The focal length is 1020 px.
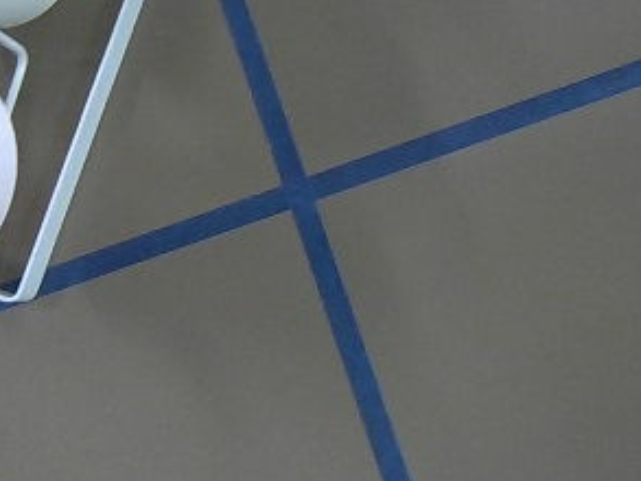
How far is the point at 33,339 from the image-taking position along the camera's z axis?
409 mm

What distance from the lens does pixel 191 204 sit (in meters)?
0.401

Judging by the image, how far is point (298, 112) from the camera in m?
0.396

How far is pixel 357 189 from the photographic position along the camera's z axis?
0.391 m

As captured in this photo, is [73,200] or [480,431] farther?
[73,200]

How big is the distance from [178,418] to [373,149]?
4.93 inches

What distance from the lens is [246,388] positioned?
1.296 feet

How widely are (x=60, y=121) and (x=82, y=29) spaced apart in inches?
1.47

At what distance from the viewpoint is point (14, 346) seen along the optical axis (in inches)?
16.17

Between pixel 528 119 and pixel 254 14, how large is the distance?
11.5cm

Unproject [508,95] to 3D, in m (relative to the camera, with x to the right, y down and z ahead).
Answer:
(0.072, -0.056, 0.382)

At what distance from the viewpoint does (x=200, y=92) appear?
403 millimetres

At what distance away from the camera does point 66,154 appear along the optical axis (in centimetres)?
40.9

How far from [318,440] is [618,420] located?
0.111m

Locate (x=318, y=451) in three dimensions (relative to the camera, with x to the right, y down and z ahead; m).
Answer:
(0.000, 0.078, 0.390)

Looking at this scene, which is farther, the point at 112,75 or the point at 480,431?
the point at 112,75

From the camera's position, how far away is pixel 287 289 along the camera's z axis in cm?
39.4

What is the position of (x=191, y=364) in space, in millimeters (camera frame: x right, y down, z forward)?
(-48, 46, 399)

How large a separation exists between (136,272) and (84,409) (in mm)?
55
